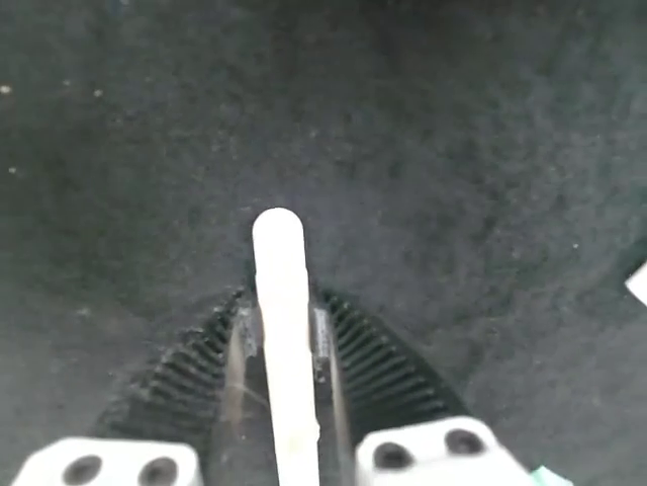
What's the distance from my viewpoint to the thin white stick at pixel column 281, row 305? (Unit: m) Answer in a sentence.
In camera coordinates, the thin white stick at pixel column 281, row 305 has a depth of 0.119 m.
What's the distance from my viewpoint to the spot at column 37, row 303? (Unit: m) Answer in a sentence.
In camera coordinates, the spot at column 37, row 303 has a depth of 0.120 m.
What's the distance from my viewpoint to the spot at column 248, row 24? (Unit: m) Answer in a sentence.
In camera coordinates, the spot at column 248, row 24 has a depth of 0.094 m.
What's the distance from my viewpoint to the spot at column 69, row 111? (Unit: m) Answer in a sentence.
In camera coordinates, the spot at column 69, row 111 has a depth of 0.100 m.
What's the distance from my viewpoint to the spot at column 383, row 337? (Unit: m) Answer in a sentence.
In camera coordinates, the spot at column 383, row 337 has a depth of 0.109 m.
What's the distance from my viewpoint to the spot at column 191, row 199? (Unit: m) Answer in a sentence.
In camera coordinates, the spot at column 191, row 199 has a depth of 0.110 m.
